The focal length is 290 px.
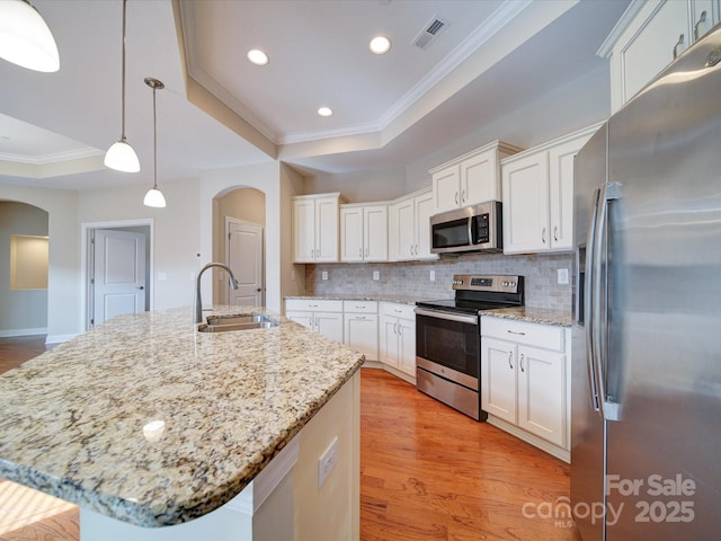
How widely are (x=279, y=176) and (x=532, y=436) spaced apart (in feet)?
12.3

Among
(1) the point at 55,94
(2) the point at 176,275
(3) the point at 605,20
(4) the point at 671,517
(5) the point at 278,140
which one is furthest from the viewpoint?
(2) the point at 176,275

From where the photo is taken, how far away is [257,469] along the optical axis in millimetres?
450

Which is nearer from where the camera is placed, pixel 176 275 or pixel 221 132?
pixel 221 132

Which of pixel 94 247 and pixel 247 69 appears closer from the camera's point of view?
pixel 247 69

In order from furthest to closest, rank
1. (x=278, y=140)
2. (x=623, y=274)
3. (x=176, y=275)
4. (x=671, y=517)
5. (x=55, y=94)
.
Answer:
(x=176, y=275) → (x=278, y=140) → (x=55, y=94) → (x=623, y=274) → (x=671, y=517)

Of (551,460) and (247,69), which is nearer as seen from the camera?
(551,460)

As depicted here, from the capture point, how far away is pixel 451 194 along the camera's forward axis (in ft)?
9.46

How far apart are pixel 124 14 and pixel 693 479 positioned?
2965 mm

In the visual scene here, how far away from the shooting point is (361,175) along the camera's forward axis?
14.2 ft

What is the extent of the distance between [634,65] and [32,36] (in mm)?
2349

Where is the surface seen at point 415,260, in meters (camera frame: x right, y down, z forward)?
(0.71, -0.12, 3.80)

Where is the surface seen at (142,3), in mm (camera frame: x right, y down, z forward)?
(-1202, -1469, 1608)

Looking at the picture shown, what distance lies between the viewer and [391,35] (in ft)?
7.04

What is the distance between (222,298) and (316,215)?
1.89m

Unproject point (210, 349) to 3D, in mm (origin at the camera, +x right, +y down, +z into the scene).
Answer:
(-582, 307, 1129)

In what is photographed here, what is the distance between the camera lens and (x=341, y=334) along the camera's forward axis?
12.3 ft

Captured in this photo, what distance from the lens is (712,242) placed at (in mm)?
649

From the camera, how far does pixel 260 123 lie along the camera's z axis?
3.37m

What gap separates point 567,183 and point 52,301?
7.46 metres

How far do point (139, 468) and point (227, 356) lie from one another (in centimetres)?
61

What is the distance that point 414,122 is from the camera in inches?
115

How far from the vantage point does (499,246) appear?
252cm
